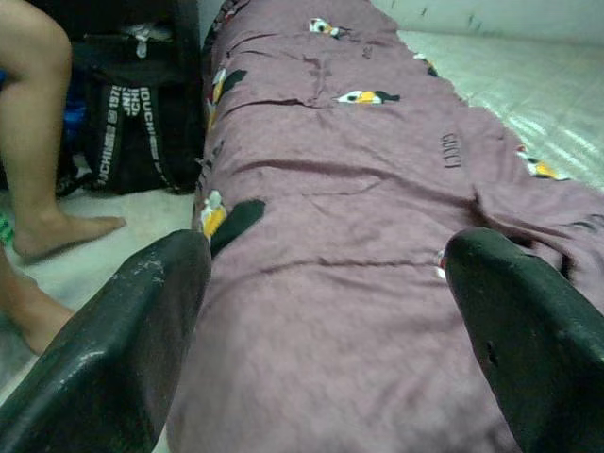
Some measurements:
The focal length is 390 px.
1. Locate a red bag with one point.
not found
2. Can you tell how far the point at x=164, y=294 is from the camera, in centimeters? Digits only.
7.0
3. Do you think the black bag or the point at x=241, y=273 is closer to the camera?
point at x=241, y=273
